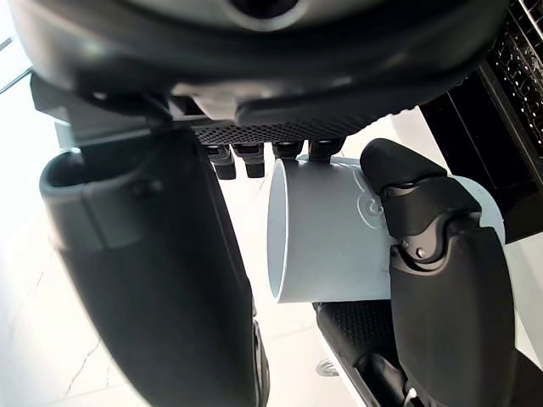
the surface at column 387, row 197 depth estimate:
10.2 centimetres
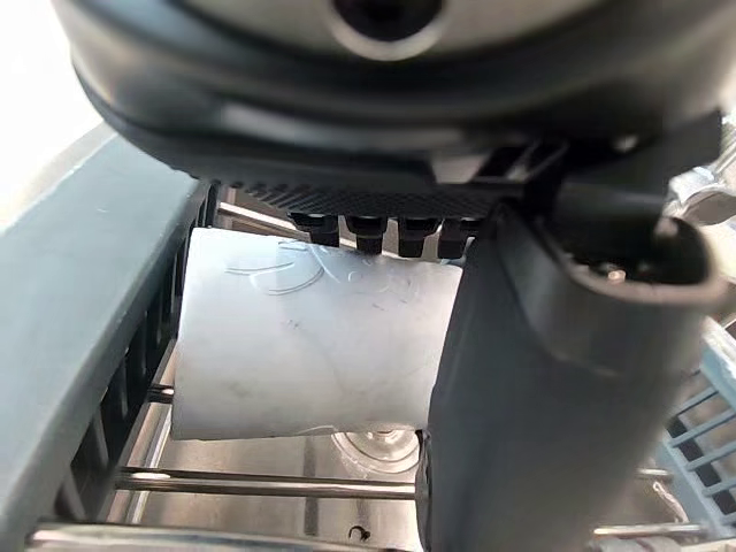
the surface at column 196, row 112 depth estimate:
4.7 centimetres
